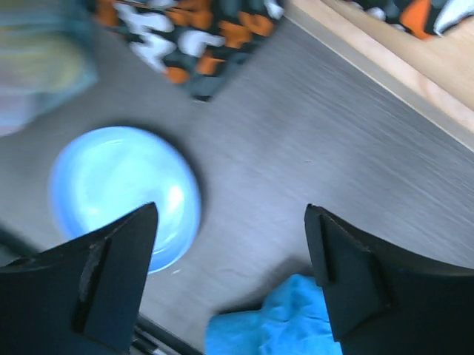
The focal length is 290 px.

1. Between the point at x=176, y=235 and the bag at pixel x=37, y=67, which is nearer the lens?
Pretty sure it's the bag at pixel x=37, y=67.
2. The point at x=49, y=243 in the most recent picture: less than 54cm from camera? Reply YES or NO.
YES
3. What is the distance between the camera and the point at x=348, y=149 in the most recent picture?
Approximately 34.6cm.
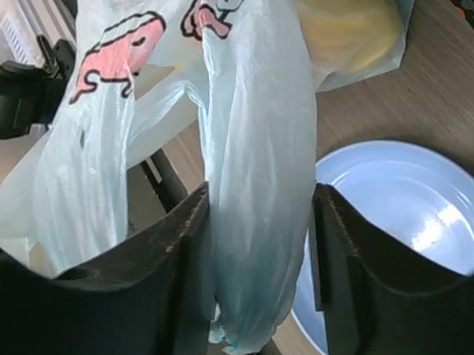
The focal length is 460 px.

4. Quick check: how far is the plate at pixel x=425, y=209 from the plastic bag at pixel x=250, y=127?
They're about 26.5cm apart.
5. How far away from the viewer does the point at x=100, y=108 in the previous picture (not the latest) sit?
The camera is 37.2cm from the point at x=100, y=108 in the previous picture (not the latest).
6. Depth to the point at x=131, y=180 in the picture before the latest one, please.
38.4cm from the camera.
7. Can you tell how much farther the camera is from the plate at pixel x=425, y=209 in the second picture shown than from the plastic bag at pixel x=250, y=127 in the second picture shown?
21.7cm, approximately.
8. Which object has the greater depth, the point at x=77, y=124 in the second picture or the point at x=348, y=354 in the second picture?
The point at x=77, y=124 in the second picture is further away.
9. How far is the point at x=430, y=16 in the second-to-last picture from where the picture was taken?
Maybe 28.7cm.
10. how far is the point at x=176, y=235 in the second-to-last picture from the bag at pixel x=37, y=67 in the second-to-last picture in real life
24.6cm or so.
